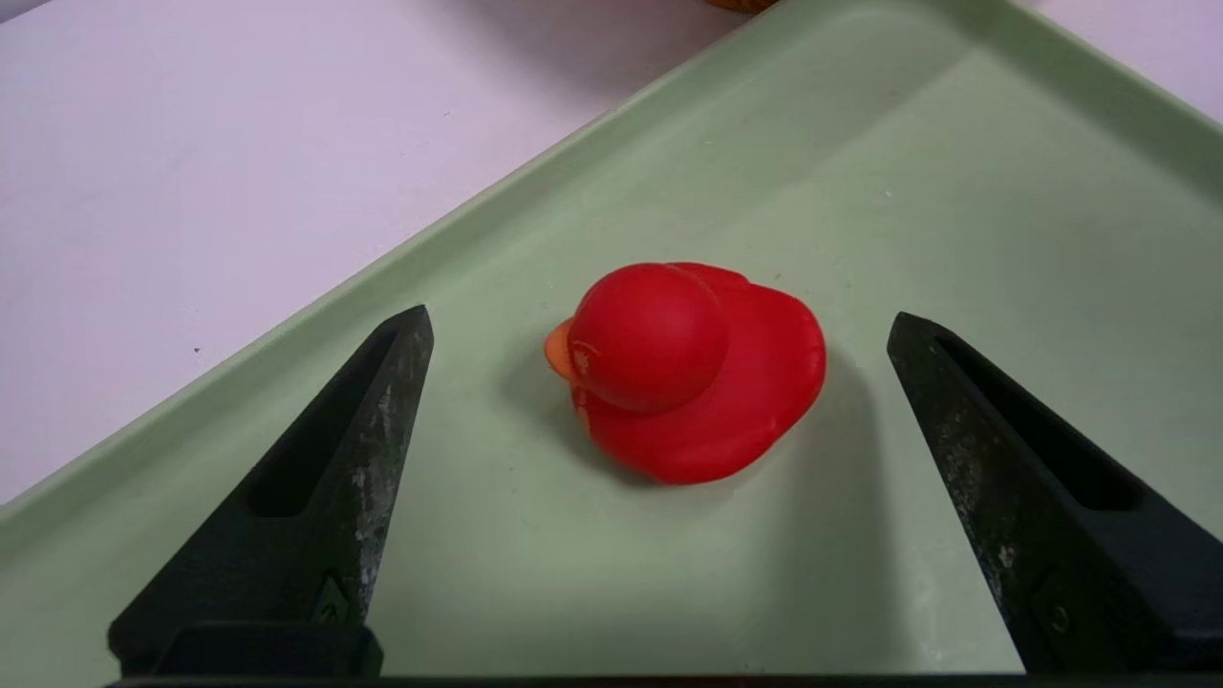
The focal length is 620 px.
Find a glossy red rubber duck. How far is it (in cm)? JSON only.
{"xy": [697, 373], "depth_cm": 10.6}
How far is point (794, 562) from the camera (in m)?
0.12
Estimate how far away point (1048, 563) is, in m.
0.08
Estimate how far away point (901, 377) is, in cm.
11.9
